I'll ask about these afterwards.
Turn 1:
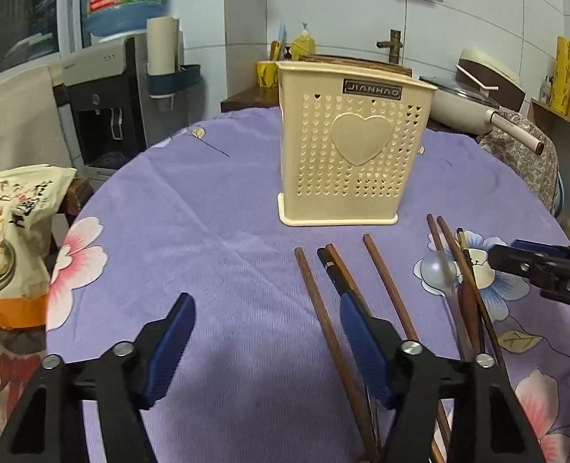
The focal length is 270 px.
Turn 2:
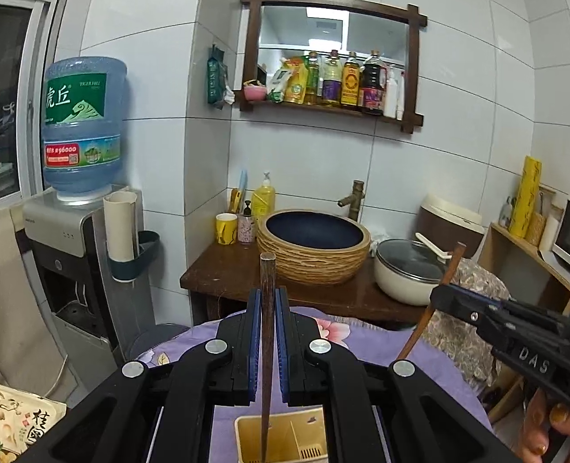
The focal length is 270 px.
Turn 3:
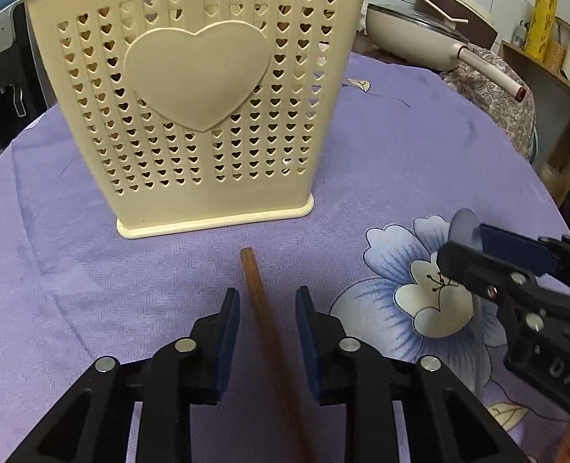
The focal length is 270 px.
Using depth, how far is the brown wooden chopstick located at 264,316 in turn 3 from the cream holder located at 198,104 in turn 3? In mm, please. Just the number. 103
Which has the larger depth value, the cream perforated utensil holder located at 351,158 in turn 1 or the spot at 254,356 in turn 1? cream perforated utensil holder located at 351,158 in turn 1
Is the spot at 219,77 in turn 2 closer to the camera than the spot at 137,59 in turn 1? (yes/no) no
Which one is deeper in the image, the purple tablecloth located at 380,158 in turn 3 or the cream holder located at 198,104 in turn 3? purple tablecloth
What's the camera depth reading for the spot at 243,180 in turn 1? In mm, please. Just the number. 337
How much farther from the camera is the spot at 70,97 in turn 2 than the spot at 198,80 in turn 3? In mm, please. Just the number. 356
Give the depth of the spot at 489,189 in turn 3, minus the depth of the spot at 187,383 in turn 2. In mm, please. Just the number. 154
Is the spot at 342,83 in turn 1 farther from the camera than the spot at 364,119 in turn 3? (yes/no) no
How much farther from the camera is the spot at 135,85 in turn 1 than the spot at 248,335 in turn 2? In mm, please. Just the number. 480
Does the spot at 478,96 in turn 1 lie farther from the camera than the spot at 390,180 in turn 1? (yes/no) yes
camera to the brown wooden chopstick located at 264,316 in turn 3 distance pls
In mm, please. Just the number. 130
